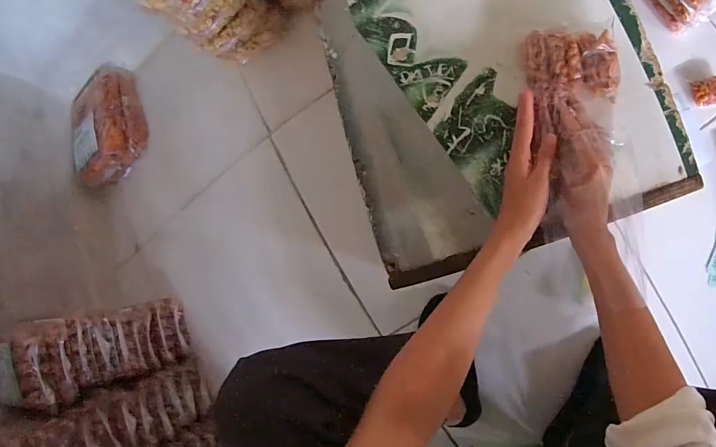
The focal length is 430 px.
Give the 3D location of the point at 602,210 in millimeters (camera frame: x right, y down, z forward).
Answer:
(238, -12, 365)

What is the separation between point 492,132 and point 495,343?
1.058 feet

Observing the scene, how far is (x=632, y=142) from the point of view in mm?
392

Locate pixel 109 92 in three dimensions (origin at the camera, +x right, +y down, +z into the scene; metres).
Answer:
(-0.580, -0.278, 0.807)

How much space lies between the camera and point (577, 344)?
1.908 ft

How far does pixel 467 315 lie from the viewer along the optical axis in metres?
0.362

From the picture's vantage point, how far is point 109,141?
78.8 cm

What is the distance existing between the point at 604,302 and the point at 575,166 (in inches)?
5.43

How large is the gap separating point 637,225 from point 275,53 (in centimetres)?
69.1

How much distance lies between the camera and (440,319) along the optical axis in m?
0.356

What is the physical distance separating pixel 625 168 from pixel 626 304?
0.161 meters

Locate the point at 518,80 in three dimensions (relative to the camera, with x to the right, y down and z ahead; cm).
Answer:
(17.9, -16.5, 44.0)

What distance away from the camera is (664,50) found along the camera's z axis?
53.4cm

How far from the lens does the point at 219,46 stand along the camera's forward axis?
0.683 meters

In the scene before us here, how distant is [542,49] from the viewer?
1.291 ft

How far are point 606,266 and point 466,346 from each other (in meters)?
0.157

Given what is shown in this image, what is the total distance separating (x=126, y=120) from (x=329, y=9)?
57.8 centimetres

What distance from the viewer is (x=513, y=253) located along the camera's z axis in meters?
0.374
